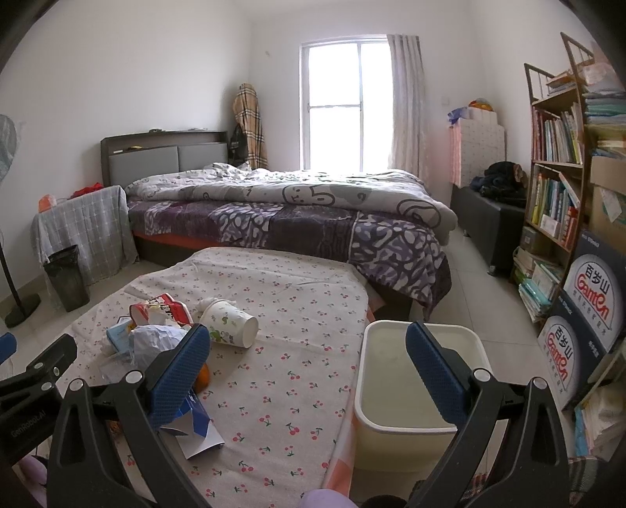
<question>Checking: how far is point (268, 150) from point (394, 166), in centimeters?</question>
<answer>156.5 centimeters</answer>
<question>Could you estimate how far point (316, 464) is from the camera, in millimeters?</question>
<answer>187 millimeters</answer>
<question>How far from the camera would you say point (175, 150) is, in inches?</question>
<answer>70.4 inches</answer>
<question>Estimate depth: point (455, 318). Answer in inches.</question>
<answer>31.0 inches</answer>
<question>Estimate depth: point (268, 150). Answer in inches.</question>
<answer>111.9 inches</answer>
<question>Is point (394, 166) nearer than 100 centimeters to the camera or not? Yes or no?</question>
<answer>no</answer>
